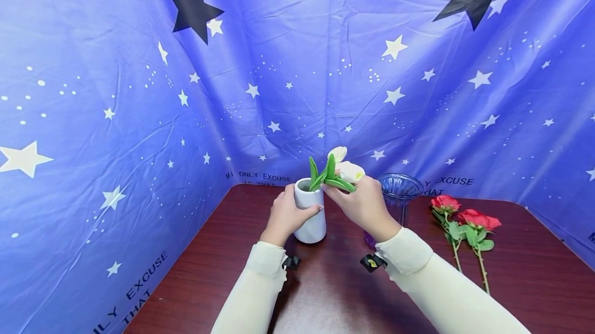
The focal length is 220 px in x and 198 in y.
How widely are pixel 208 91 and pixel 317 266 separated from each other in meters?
0.614

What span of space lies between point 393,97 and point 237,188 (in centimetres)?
64.6

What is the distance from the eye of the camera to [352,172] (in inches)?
12.63

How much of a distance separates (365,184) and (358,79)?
13.18 inches

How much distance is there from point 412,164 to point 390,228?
46.3 centimetres

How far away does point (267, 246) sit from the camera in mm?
431

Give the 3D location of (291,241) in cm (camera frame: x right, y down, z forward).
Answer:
(0.3, 24.2, 63.9)

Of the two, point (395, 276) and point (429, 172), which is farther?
point (429, 172)

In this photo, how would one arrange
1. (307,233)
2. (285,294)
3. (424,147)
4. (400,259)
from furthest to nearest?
(424,147), (307,233), (285,294), (400,259)

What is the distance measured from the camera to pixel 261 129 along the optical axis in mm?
722

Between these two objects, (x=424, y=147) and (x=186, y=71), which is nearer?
(x=186, y=71)

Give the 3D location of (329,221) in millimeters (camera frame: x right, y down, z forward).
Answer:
(124, 194, 700)

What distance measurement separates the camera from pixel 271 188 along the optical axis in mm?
877

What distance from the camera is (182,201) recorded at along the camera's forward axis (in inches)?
22.26

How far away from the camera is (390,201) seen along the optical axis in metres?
0.496

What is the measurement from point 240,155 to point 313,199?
0.390 metres

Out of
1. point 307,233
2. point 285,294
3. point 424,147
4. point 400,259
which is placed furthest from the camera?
point 424,147

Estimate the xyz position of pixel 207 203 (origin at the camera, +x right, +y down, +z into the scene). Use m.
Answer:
(-0.268, 0.133, 0.707)

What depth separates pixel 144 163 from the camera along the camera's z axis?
42.8 centimetres

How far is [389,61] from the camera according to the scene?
20.48 inches

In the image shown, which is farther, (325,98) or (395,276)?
(325,98)

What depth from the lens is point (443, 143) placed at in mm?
650

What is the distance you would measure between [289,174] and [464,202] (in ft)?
1.985
